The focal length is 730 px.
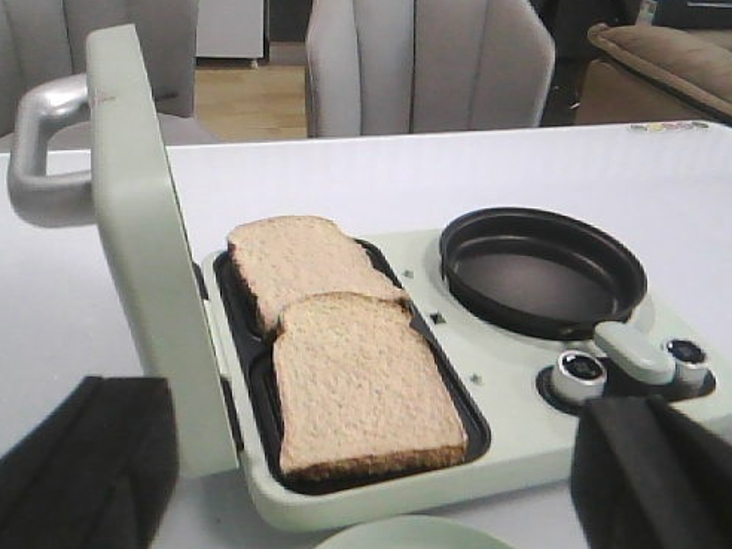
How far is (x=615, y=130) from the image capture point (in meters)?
1.047

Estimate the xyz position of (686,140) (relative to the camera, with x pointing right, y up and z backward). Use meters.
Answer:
(0.456, 0.191, -1.035)

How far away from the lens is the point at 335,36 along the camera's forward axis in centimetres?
128.2

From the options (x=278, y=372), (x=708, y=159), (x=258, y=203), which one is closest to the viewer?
(x=278, y=372)

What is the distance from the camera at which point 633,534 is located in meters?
0.086

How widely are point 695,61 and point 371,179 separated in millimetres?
1152

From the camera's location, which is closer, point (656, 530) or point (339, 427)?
point (656, 530)

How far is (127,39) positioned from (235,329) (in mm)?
198

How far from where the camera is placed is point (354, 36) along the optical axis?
4.354ft

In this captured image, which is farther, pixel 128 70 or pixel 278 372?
pixel 278 372

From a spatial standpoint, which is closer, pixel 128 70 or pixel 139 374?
pixel 128 70

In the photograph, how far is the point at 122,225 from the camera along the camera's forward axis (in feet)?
0.926

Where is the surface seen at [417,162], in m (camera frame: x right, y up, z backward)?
(0.063, 0.137, -0.892)

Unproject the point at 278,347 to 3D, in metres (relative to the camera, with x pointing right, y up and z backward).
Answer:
(-0.054, -0.046, -0.458)

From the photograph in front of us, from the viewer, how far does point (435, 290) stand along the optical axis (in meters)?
0.564

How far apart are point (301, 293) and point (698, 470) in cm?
44.0

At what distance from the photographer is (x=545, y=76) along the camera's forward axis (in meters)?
1.350

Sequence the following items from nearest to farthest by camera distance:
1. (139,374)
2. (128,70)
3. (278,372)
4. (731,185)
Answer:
1. (128,70)
2. (278,372)
3. (139,374)
4. (731,185)

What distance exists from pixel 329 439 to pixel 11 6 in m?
1.396

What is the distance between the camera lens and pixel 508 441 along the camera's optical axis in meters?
0.440

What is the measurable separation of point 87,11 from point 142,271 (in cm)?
147.2

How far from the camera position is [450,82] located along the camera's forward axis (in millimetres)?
1417

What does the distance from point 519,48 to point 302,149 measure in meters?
0.649
